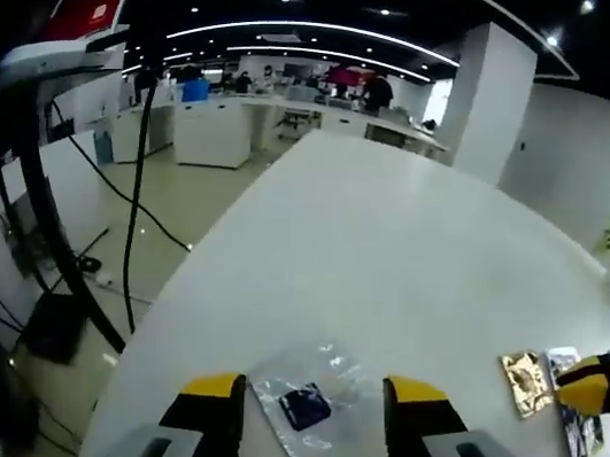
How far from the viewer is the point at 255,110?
245.6 centimetres

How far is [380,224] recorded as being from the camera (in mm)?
293

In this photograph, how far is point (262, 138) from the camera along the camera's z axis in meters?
2.950

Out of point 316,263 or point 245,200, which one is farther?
point 245,200

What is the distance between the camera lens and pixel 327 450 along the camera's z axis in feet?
0.274

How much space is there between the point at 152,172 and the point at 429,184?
2719 millimetres

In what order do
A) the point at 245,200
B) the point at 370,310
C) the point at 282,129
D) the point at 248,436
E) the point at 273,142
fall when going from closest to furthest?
the point at 248,436 → the point at 370,310 → the point at 245,200 → the point at 273,142 → the point at 282,129

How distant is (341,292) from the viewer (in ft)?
0.608

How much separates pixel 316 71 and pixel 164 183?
3853 millimetres

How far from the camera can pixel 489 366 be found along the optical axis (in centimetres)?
12.9

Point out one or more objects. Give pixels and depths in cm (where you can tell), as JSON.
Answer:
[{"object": "white table", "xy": [375, 244], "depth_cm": 25.2}, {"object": "clear plastic sachet", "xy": [306, 410]}, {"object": "gold sachet", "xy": [524, 381]}]

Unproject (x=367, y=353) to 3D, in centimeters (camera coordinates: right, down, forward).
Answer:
(4.0, 8.0, 13.9)

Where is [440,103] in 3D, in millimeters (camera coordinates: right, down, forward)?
(2561, -2562, 3766)

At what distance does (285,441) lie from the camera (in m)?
0.087

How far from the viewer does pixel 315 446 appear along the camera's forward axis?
0.086 meters

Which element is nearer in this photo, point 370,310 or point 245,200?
point 370,310

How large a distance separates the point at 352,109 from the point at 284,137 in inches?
46.07

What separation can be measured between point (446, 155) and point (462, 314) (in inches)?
107.04
